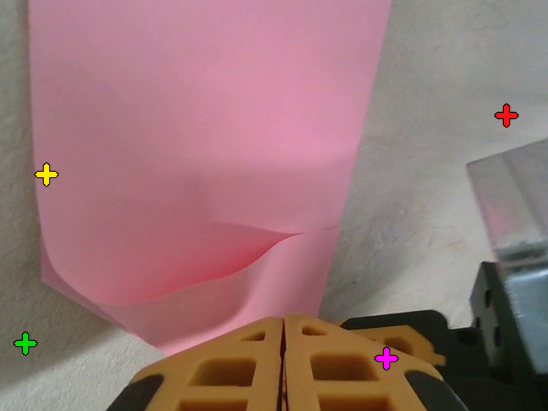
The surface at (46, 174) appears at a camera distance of 7.3cm.
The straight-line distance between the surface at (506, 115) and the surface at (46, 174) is 25.4cm.
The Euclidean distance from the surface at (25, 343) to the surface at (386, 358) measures 7.6cm.
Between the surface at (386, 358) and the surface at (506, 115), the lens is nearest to the surface at (386, 358).
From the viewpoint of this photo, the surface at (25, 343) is 8.1cm away.
